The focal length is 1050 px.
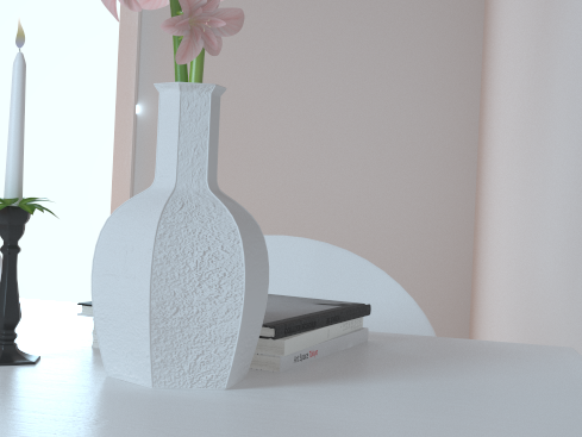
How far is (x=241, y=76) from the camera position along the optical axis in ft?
11.5

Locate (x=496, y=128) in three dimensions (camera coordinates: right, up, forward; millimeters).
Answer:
(509, 228, 2733)

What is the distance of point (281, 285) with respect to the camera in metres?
1.37

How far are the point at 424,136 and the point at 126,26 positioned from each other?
1048mm

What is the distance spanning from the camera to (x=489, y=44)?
3.11m

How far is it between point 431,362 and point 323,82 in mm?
2509

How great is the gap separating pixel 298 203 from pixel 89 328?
7.87ft

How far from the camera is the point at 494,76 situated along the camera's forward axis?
288 cm

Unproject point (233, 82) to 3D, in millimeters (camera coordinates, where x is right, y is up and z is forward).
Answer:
(-190, 452, 3513)

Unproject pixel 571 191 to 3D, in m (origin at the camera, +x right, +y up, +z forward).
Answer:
(0.37, 0.04, 1.47)

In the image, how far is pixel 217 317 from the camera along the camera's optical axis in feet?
2.67

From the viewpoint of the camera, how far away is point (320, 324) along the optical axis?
1019 mm

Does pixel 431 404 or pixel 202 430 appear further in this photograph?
pixel 431 404

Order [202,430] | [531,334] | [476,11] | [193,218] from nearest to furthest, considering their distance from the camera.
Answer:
[202,430] < [193,218] < [531,334] < [476,11]

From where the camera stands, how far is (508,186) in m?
2.35

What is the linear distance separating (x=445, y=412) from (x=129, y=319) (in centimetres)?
25

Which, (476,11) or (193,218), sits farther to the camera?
(476,11)

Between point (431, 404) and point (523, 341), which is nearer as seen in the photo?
point (431, 404)

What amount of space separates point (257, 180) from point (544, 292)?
1896mm

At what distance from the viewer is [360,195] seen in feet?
11.4

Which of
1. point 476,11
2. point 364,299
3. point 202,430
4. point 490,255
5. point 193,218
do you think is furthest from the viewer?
point 476,11

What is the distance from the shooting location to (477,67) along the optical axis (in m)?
3.43

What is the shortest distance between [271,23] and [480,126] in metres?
0.75
